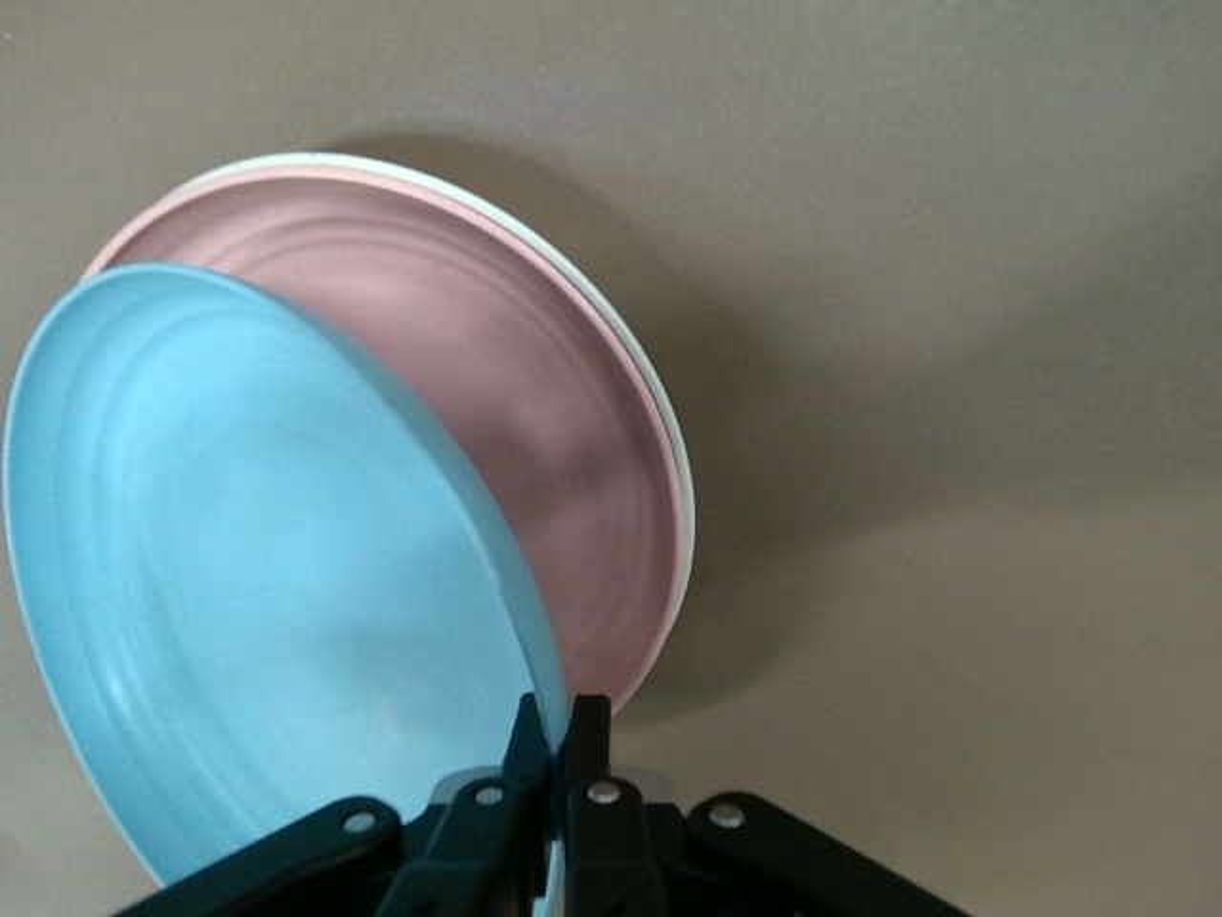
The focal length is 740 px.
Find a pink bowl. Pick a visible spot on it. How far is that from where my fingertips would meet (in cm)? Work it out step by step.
Where the fingertips would meet: pixel (567, 730), depth: about 16.4 cm
Pink bowl: pixel (478, 314), depth: about 19.8 cm
Ahead = object depth - fingertip depth = 19.8 - 16.4 = 3.4 cm
Right of the fingertips: about -2.6 cm
Down from the fingertips: about -9.9 cm
Total distance = sqrt(ahead^2 + right^2 + down^2) = sqrt(3.4^2 + (-2.6)^2 + (-9.9)^2) = 10.8 cm
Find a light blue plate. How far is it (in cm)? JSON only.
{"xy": [287, 619], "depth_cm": 19.7}
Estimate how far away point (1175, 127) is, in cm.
16.7
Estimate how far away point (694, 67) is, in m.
0.181
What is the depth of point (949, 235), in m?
0.186
